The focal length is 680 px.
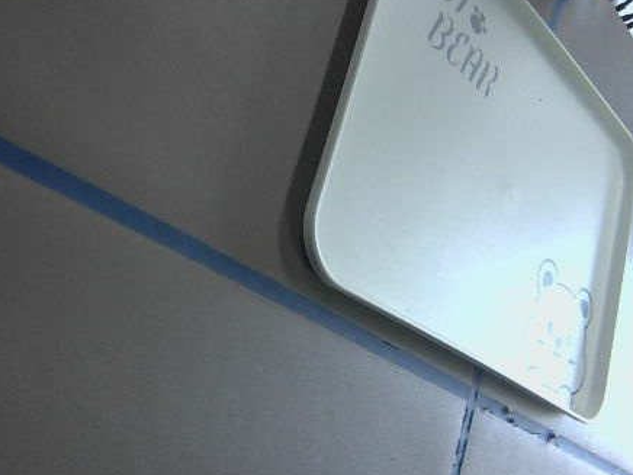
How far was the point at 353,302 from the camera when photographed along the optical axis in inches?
15.10

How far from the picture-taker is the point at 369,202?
0.392 metres

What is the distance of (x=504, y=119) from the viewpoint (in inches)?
19.70

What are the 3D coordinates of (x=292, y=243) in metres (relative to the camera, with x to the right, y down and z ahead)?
(-0.013, 0.003, 0.351)

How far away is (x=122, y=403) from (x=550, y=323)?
374mm

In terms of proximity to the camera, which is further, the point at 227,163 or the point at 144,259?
the point at 227,163

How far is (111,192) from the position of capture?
0.278m

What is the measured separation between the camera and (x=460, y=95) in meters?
0.462

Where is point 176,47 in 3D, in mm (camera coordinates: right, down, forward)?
(-63, -86, 303)

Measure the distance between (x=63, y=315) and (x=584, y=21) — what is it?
0.521m

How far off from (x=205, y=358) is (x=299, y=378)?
62 mm

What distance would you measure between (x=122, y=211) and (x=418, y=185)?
207mm

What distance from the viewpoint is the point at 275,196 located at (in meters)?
0.343

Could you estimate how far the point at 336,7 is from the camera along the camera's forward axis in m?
0.377

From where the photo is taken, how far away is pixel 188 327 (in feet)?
0.996

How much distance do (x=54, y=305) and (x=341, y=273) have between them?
0.162 metres

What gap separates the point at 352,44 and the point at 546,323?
28.1cm

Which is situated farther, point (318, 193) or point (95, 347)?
point (318, 193)

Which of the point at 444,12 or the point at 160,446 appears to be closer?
the point at 160,446

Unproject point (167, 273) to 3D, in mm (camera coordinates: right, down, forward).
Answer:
(-66, 16, 297)

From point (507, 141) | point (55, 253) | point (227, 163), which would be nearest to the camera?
point (55, 253)

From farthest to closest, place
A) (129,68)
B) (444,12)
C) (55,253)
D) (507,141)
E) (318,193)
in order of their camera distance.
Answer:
(507,141)
(444,12)
(318,193)
(129,68)
(55,253)

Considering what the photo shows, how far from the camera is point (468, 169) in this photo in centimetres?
46.5
